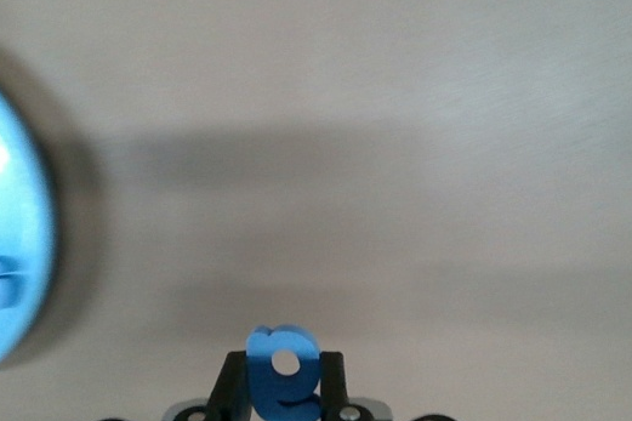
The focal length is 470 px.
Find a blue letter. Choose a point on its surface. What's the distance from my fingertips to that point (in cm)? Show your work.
Where the fingertips would meet: pixel (284, 375), depth ~ 16.4 cm
Blue letter: pixel (284, 391), depth ~ 14.0 cm
Ahead = object depth - fingertip depth = 14.0 - 16.4 = -2.4 cm
Right of the fingertips ~ 0.2 cm
Down from the fingertips ~ -0.4 cm
Total distance = sqrt(ahead**2 + right**2 + down**2) = sqrt((-2.4)**2 + 0.2**2 + (-0.4)**2) = 2.4 cm
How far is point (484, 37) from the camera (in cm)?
21.9
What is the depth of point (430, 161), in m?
0.23
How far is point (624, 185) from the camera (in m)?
0.22
